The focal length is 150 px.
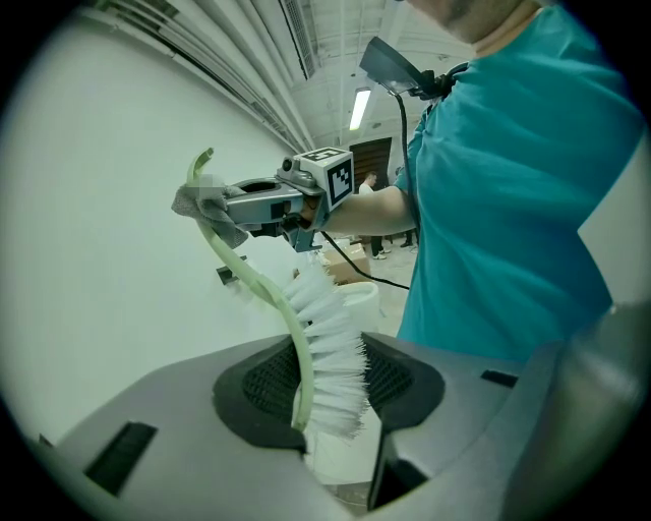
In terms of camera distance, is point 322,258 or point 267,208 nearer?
point 267,208

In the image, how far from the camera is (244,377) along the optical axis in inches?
1.95

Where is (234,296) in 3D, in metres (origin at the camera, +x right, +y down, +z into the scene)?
(-0.529, 0.218, 0.800)

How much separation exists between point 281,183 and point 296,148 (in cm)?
331.9

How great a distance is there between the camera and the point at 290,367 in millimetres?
82

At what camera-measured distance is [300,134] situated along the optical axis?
2223 mm

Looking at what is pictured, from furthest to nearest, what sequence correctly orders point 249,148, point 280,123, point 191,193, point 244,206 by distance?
point 280,123
point 249,148
point 244,206
point 191,193

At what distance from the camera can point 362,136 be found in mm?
3286

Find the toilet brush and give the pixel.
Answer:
[328,341]

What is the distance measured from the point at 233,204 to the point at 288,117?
7.914ft

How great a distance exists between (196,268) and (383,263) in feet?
8.99

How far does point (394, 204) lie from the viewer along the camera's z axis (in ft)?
0.91

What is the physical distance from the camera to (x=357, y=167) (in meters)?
4.28

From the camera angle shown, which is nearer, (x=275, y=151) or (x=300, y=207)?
(x=300, y=207)

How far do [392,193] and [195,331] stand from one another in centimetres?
85.8

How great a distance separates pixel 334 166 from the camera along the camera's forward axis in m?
0.18

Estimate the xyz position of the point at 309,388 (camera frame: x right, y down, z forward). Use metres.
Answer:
(-0.010, 0.076, 0.075)

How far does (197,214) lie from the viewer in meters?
0.12
